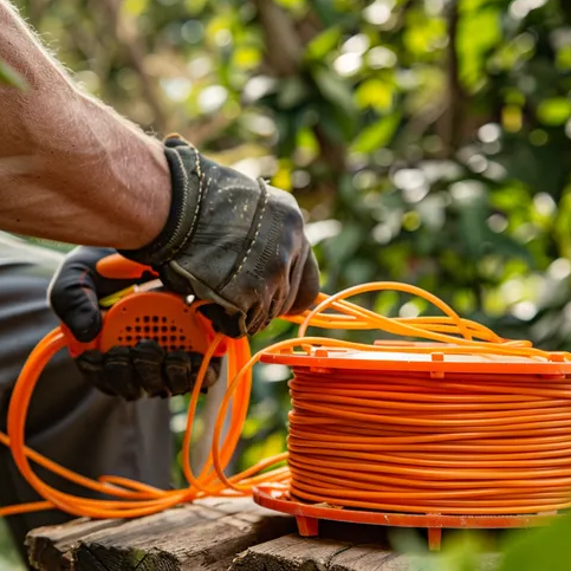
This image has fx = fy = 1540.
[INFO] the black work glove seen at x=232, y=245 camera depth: 1127 millimetres
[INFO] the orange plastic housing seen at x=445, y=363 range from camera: 1000 millimetres
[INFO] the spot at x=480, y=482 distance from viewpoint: 1012 millimetres
